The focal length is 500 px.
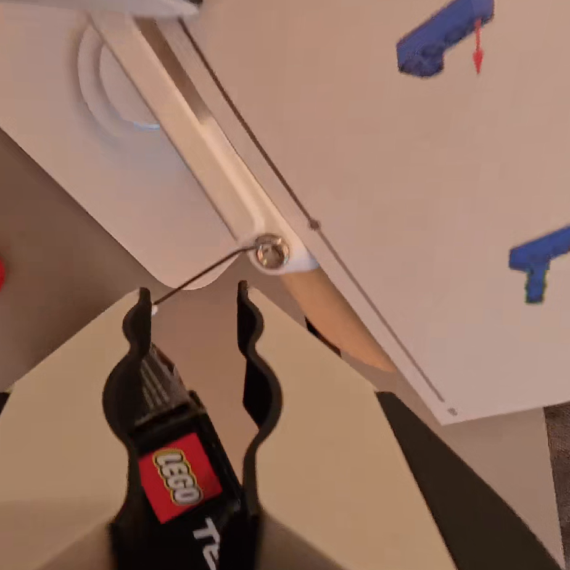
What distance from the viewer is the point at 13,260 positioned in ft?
0.914

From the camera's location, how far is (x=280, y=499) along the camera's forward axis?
2.80 inches

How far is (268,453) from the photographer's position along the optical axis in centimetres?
7.9

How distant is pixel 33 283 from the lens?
0.929ft

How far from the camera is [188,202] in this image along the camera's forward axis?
1.037 feet

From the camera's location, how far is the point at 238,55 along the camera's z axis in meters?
0.136

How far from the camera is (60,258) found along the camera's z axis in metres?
0.289

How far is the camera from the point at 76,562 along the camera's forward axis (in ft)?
0.190

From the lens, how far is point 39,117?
28.1 cm
